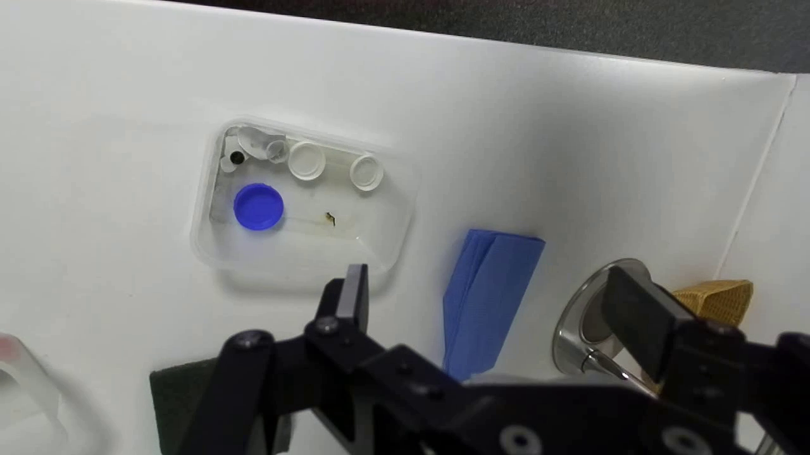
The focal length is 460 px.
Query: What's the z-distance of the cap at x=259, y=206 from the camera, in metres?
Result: ~0.383m
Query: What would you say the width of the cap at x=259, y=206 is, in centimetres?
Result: ~4.0cm
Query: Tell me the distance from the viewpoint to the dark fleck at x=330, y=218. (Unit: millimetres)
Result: ~424mm
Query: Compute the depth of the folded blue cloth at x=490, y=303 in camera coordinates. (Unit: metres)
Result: ~0.543m
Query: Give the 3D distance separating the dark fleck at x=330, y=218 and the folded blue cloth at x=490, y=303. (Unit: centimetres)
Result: ~22.8cm
